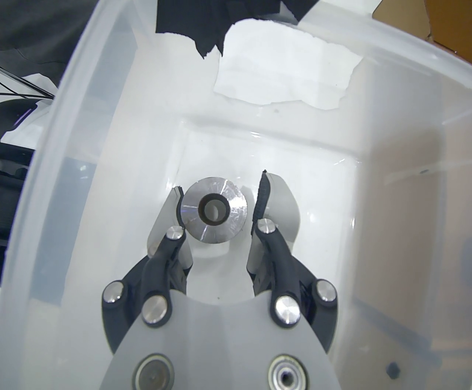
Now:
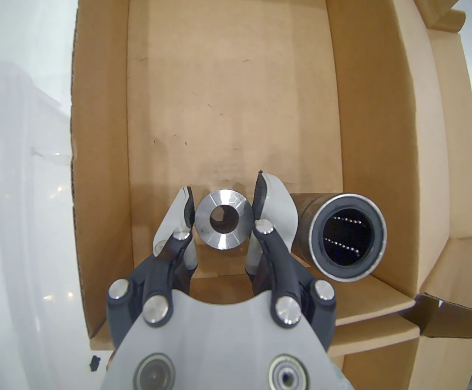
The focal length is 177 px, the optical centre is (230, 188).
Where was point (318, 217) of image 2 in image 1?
moved
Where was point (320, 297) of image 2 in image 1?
on the gripper
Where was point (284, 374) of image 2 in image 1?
on the gripper
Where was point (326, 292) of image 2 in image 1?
on the gripper
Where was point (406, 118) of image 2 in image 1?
out of view
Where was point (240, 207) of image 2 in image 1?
moved
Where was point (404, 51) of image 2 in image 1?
out of view
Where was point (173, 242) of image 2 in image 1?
on the gripper
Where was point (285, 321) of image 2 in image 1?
on the gripper
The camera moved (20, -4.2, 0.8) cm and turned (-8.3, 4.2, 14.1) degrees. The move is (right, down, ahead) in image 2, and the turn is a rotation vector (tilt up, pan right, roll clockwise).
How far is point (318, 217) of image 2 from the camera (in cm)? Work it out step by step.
In image 1: it moved, so can't triangulate
Depth ≈ 9.7 cm
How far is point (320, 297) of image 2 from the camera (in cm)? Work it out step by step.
In image 1: it moves with the camera, so can't triangulate
Depth ≈ 6.5 cm
